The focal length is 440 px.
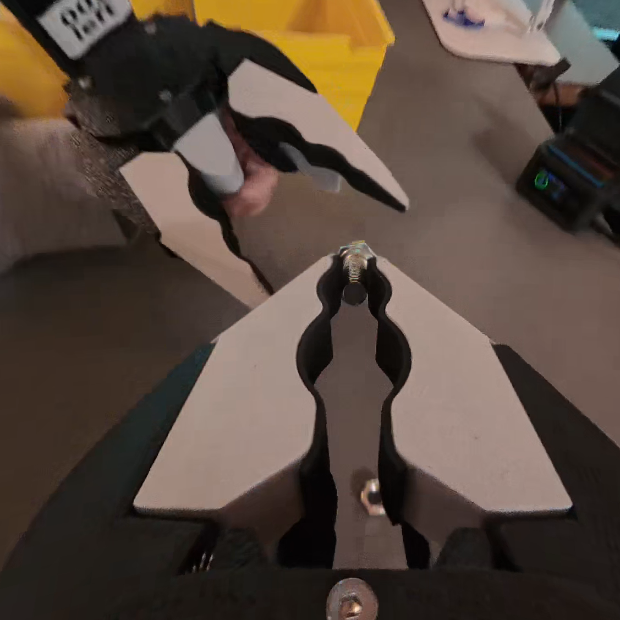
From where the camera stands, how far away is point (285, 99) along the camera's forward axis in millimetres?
195

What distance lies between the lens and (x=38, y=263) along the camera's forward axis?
0.319m

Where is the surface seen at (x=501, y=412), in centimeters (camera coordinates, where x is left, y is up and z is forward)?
(-3.5, -1.8, 7.7)

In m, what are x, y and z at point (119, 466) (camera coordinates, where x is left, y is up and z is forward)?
(0.029, -0.025, 0.075)

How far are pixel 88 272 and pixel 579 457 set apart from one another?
0.319 metres

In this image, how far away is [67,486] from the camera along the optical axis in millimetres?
72

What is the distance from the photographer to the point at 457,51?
1.713 feet

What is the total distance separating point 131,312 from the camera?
1.002ft

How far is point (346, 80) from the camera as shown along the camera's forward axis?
35.5 centimetres

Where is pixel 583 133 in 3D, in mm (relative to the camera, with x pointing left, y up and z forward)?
(-250, 160, 373)

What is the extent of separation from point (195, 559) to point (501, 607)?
0.128ft

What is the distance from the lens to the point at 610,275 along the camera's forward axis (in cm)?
36.1

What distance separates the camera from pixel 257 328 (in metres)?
0.103

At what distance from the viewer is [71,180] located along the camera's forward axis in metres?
0.281
